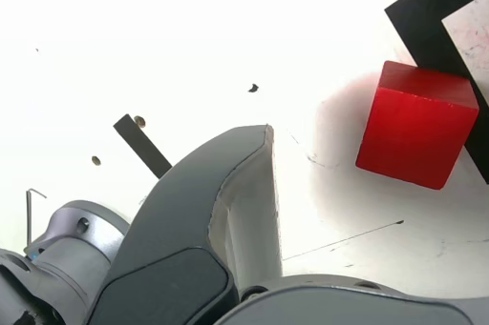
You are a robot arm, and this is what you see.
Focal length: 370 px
(1) Is the thin black strip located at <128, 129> found to the left or right of the red cube located at <425, 110> in this wrist-cam image?
[A] left
[B] right
Solution: A
(2) The thin black strip doesn't move, so does the red cube located at <425, 110> have to travel farther from the camera or closer to the camera to get to it?
[A] farther
[B] closer
Solution: A
(3) In the robot's view, is the red cube located at <425, 110> wider than 2 cm?
[A] Yes
[B] No
Solution: A
